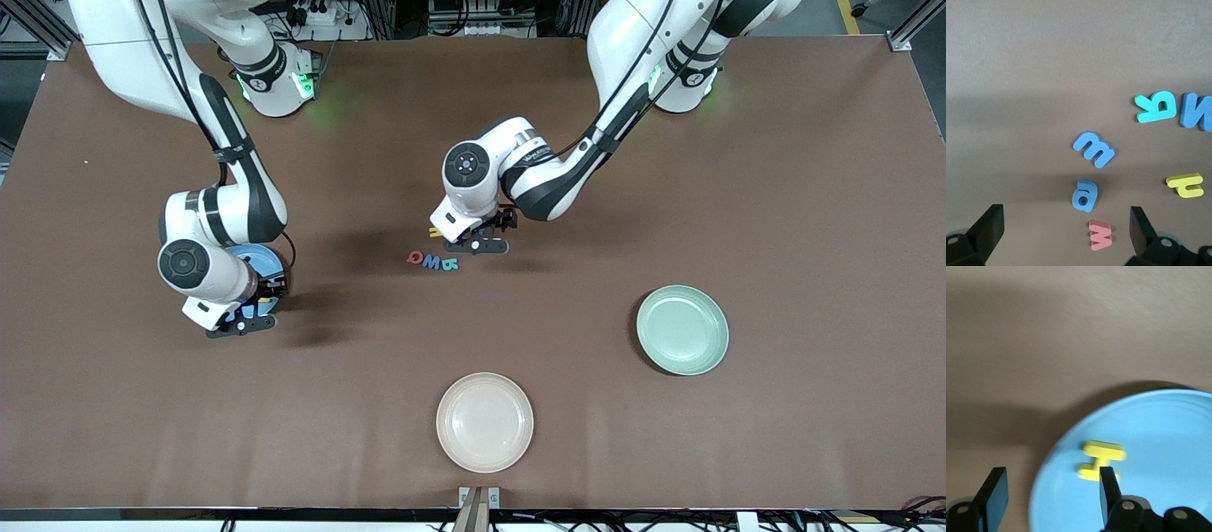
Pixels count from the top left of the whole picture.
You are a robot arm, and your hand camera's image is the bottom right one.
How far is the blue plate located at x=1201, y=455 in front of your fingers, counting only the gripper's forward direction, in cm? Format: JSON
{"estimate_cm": 6}
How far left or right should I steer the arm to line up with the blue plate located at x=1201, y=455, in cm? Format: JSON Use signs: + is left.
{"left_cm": -12}
